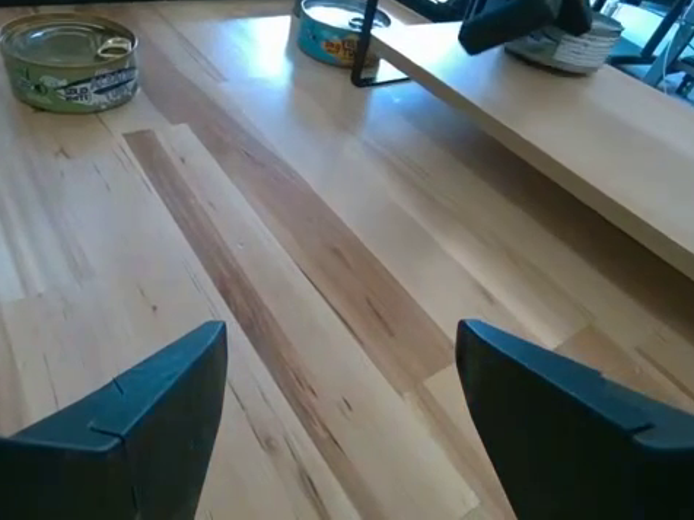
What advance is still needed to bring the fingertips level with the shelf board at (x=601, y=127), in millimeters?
Around 239 mm.
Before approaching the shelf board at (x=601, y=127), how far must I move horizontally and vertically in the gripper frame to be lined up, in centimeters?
Right by 19 cm / up by 3 cm.
